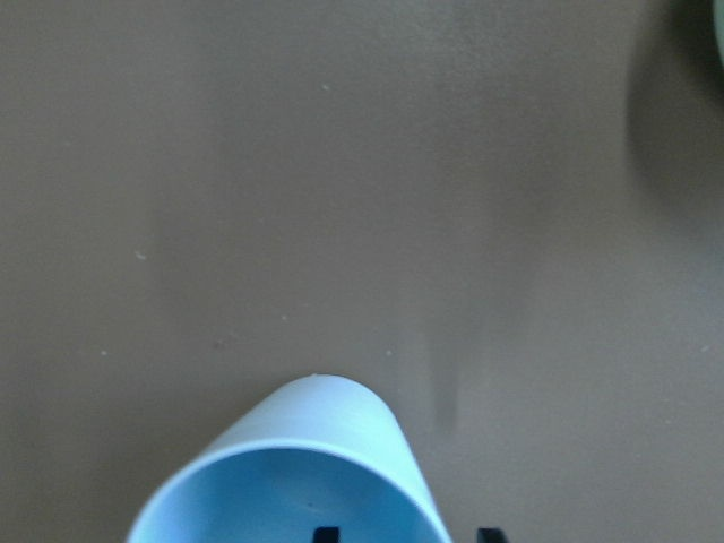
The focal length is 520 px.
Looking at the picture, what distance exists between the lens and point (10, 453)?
205mm

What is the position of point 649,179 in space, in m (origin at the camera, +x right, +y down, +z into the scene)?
(0.102, -0.032, 0.187)

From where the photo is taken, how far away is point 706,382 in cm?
19.3

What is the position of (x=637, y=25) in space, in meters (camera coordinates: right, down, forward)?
(0.096, -0.085, 0.182)

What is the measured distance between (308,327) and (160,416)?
0.068 metres

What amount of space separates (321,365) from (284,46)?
0.117 m

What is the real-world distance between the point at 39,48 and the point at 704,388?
275 mm

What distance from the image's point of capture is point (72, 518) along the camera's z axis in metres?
0.207

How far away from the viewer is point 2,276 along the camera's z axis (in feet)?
0.651

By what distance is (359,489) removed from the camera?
199mm

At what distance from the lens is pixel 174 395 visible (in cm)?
20.1

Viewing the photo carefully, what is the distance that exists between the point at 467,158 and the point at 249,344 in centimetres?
10.6

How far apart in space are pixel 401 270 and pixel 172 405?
0.102m

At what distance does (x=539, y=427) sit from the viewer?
197 mm

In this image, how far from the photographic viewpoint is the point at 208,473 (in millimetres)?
172

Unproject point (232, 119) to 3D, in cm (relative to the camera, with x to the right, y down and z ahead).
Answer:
(-4.8, -5.5, 19.0)

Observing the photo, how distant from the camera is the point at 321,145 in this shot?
0.623ft

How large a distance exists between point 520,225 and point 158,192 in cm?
13.4
